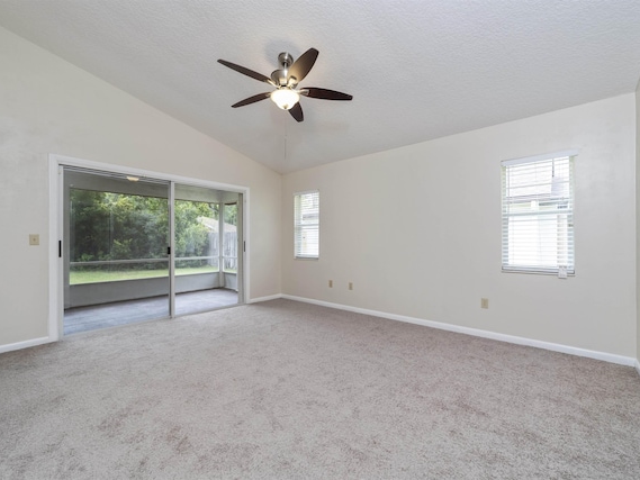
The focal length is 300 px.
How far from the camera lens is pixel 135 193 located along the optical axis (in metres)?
4.52

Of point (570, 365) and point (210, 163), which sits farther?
point (210, 163)

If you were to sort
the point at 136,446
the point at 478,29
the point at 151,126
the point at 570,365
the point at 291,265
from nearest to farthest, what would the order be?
the point at 136,446 < the point at 478,29 < the point at 570,365 < the point at 151,126 < the point at 291,265

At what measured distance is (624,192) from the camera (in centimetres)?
272

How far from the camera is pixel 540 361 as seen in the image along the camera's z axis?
2.81 metres

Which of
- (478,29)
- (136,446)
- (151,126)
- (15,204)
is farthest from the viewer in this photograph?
(151,126)

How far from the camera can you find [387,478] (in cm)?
147

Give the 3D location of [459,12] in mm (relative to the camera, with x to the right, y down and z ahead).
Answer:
(1021, -1660, 2173)

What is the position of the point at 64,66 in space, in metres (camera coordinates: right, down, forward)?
(-2.99, -2.04, 3.61)

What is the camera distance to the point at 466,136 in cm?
367

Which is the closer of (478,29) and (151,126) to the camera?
(478,29)

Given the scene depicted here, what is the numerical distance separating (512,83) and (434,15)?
1.12 m

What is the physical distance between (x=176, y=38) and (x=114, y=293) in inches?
162

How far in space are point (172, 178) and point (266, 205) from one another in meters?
1.75

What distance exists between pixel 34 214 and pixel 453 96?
4728mm

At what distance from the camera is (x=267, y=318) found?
14.7 ft

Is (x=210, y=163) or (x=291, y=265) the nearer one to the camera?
(x=210, y=163)

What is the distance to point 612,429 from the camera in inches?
70.7

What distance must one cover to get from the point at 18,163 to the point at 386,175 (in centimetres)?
438

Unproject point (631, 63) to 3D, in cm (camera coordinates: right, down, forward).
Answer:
(251, -142, 236)

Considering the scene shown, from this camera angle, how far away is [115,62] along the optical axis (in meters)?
3.48

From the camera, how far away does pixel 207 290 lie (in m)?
6.58

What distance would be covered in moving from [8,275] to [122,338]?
1.29 m
